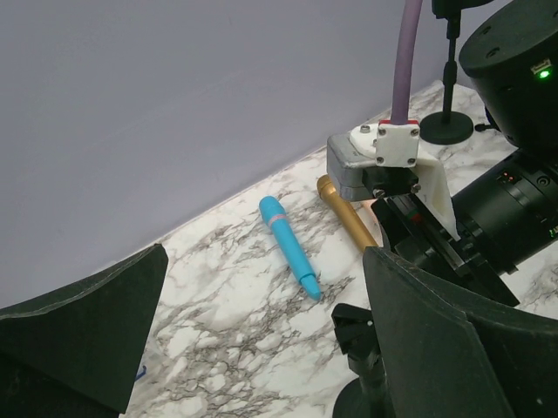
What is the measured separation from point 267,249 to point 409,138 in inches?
19.30

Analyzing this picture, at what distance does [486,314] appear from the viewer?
0.072 metres

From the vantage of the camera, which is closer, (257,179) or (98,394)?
(98,394)

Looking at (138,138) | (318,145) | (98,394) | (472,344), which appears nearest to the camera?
(472,344)

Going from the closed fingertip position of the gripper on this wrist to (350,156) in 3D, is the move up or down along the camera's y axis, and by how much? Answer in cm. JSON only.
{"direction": "up", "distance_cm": 4.9}

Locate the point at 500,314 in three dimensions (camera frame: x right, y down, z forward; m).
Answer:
(0.047, 0.022, 0.072)

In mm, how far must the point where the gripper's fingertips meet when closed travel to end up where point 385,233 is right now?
109

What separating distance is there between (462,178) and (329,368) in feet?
1.400

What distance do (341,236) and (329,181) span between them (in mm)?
109

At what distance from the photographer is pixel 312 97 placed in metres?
0.731

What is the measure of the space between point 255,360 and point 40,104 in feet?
1.619

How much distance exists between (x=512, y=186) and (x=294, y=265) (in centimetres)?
39.2

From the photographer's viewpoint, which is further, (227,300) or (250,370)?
(227,300)

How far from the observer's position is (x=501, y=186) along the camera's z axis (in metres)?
0.199

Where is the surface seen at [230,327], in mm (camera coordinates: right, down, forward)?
(-80, 181, 539)

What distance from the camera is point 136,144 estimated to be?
1.980 feet

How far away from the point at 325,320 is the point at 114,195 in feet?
1.452

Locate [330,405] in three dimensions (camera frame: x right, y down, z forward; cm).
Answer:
(6.2, 24.4, 42.9)

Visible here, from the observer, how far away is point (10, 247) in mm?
593

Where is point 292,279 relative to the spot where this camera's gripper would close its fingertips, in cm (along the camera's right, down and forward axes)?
(2.5, 9.3, 42.4)

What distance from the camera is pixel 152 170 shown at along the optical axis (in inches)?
25.36

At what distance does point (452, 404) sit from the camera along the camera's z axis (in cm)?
7.4

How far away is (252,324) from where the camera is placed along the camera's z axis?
0.534 metres

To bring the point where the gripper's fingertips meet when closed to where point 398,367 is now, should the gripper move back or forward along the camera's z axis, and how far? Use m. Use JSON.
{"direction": "back", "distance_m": 0.042}

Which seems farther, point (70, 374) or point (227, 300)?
point (227, 300)

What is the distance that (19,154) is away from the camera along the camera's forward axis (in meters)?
0.525

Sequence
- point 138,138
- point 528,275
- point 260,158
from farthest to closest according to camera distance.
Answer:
point 260,158
point 138,138
point 528,275
